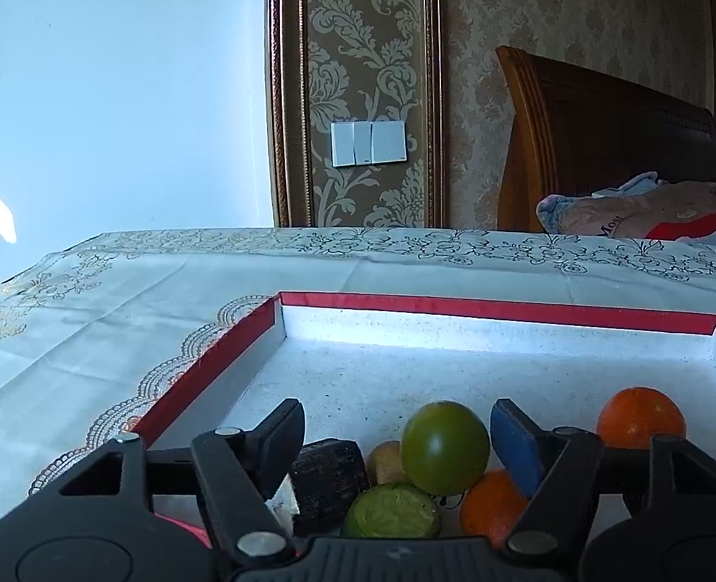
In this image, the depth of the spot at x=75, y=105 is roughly 68.7 centimetres.
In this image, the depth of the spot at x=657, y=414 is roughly 16.1 centimetres.
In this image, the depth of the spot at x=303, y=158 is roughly 86.3 centimetres.
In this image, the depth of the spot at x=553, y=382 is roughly 25.1 centimetres.
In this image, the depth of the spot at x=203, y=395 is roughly 23.5 centimetres.
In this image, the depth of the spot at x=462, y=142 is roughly 110.9 centimetres.
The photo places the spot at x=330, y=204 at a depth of 92.7 centimetres.
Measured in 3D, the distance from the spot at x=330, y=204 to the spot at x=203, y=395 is 73.0 centimetres.
